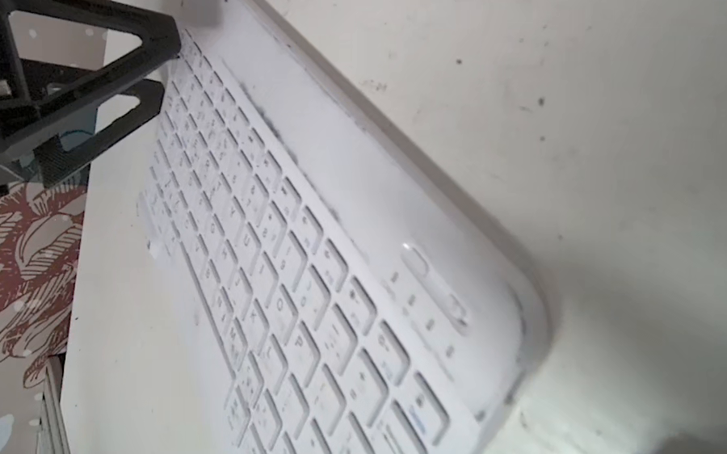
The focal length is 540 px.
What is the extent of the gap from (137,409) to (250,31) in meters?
0.228

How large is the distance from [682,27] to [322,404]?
13.6 cm

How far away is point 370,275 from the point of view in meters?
0.158

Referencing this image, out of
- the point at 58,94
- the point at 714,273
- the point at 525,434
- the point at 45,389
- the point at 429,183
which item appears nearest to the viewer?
the point at 714,273

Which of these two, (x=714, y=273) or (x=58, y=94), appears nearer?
(x=714, y=273)

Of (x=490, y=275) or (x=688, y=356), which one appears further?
(x=490, y=275)

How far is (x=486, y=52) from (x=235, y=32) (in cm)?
14.1

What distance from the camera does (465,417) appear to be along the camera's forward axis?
131mm

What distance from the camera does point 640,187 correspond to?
0.100 meters

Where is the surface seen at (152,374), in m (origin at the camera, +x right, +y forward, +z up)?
(-0.121, 0.314, -0.077)

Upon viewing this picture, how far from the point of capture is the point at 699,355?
0.308 feet

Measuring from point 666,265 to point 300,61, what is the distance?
0.438 feet

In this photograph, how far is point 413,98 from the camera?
146 millimetres

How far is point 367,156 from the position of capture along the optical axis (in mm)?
160

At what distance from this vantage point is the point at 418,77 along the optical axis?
145mm

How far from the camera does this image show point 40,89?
201 mm

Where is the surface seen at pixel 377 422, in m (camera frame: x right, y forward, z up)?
(0.004, 0.155, -0.049)

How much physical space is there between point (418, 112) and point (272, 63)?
84mm

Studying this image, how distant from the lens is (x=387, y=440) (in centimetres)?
15.2

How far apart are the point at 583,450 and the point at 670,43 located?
0.238 feet

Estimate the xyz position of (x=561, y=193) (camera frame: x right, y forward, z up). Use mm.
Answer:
(40, 113, 7)

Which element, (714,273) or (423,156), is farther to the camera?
(423,156)

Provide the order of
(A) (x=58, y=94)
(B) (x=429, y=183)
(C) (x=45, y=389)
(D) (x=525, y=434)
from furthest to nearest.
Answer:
(C) (x=45, y=389), (A) (x=58, y=94), (B) (x=429, y=183), (D) (x=525, y=434)
